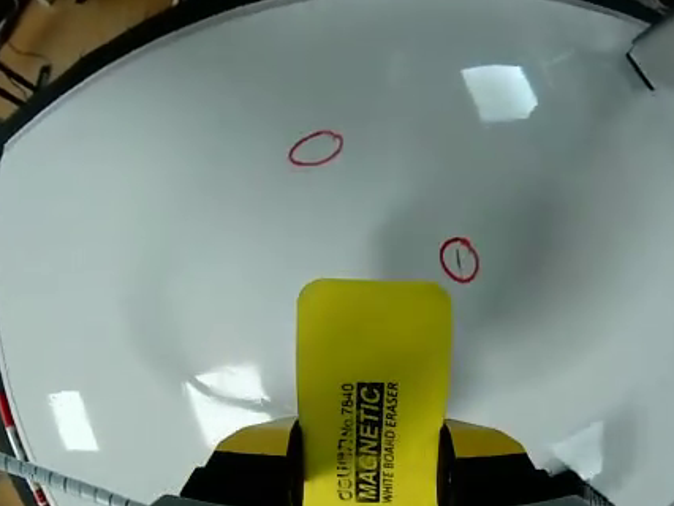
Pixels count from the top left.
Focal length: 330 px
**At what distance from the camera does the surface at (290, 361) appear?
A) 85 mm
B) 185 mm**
B) 185 mm

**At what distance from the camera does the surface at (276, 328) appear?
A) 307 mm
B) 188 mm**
B) 188 mm

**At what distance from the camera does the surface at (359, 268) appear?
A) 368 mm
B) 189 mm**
B) 189 mm

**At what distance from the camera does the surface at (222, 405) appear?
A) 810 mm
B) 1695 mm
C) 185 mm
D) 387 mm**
C) 185 mm

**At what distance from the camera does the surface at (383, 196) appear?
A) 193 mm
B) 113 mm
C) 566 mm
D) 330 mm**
A) 193 mm

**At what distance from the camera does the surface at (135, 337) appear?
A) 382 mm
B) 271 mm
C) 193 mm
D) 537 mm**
C) 193 mm

